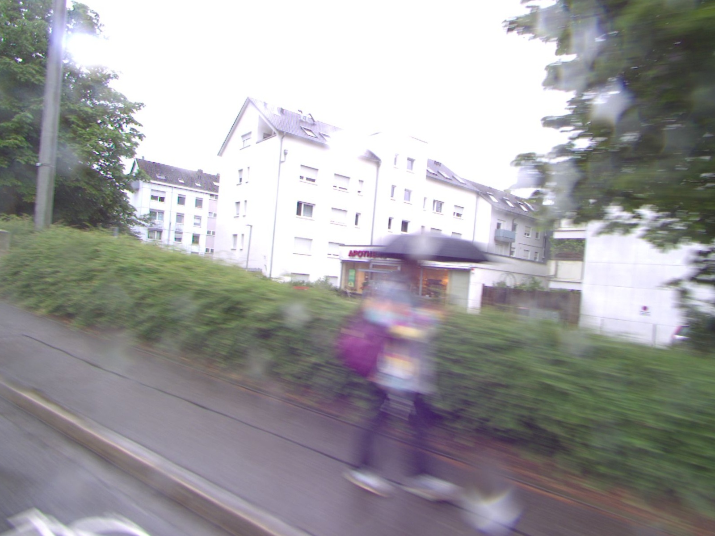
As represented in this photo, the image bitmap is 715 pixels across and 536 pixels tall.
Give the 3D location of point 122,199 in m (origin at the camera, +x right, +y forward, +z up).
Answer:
(-12.25, 23.63, 3.40)

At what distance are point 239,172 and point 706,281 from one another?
130 feet

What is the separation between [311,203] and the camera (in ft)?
122

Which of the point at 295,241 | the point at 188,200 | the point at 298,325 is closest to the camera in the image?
the point at 298,325

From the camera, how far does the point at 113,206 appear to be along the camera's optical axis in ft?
77.8

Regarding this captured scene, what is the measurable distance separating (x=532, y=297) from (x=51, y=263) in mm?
21703

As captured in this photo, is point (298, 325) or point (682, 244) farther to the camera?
point (682, 244)

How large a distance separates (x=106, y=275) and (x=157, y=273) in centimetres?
95

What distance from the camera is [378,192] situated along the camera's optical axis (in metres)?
40.9

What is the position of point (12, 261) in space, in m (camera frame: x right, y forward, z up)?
(-6.43, 8.51, 0.10)

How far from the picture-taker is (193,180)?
72.3 meters

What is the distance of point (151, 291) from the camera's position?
20.4 ft

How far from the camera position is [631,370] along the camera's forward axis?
3.38 metres

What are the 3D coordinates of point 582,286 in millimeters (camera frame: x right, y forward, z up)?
(12013, 23049, -965)

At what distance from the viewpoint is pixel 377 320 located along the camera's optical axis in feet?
8.94

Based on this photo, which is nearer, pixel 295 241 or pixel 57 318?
pixel 57 318

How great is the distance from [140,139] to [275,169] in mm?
10910

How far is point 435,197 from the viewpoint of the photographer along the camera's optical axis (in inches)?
1813

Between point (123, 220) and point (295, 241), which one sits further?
point (295, 241)

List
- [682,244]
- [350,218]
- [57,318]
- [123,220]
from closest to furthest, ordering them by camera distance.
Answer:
[57,318] < [682,244] < [123,220] < [350,218]

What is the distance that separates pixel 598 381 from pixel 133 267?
6256 millimetres

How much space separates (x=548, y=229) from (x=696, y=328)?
2779 millimetres

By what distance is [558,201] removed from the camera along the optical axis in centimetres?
705
